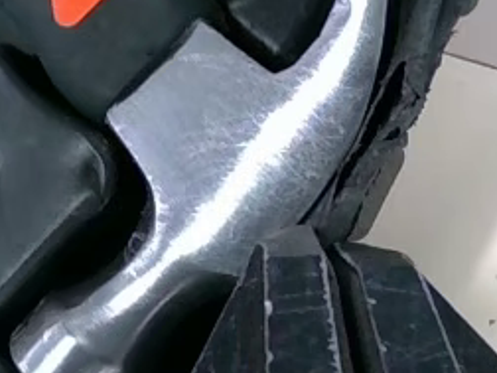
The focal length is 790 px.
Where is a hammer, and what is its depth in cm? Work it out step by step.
Position in the image: (221, 147)
Edges: (160, 65), (315, 203)
Apparent size = √((315 - 160)² + (203 - 65)²) = 208 px
Physical size ≈ 3.2 cm
Depth = focal length · physical size / apparent size = 790 · 3.2 / 208 = 12.2 cm
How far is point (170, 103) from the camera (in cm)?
12.1
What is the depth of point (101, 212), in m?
0.124
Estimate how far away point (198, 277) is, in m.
0.120
